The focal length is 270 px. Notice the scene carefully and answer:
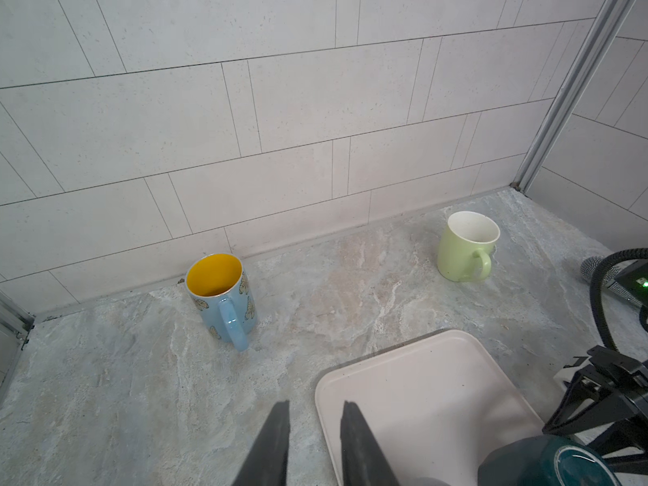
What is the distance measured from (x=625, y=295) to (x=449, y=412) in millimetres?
391

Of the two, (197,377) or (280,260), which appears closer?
(197,377)

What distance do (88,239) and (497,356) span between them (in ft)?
2.301

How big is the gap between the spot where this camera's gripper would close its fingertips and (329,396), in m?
0.321

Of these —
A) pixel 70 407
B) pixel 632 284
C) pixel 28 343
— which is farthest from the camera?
pixel 28 343

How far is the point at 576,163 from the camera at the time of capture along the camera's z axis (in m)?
0.679

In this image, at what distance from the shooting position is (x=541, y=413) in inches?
14.41

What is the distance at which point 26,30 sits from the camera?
0.303m

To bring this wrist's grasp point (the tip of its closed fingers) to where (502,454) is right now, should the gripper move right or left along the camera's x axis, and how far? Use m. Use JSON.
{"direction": "right", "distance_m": 0.204}

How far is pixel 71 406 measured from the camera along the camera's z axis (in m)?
0.364

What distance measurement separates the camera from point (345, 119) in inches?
20.18

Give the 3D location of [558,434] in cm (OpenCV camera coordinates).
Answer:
(24.6, 18.8, 28.5)

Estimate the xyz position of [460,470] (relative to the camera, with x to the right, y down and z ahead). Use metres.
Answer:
(0.164, 0.255, 0.318)

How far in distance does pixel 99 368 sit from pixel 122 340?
0.048 metres

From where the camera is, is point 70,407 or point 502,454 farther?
point 70,407

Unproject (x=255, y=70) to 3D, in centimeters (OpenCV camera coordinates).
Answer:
(-10.3, -23.8, 41.2)

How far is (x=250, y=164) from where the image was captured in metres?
0.492

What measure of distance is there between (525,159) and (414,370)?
2.186 feet

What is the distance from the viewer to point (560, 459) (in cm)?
23.8

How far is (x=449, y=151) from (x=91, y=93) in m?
0.668

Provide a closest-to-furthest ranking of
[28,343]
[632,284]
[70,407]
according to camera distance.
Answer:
1. [632,284]
2. [70,407]
3. [28,343]

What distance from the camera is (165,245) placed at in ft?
1.701

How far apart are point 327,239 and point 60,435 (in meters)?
0.521

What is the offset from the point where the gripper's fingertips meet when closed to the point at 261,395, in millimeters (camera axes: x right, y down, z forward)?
(-87, 151, 287)

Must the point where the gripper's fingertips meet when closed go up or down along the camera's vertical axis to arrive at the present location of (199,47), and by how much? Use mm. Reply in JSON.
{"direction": "up", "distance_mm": 301}

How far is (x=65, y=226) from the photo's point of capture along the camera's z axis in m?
0.430
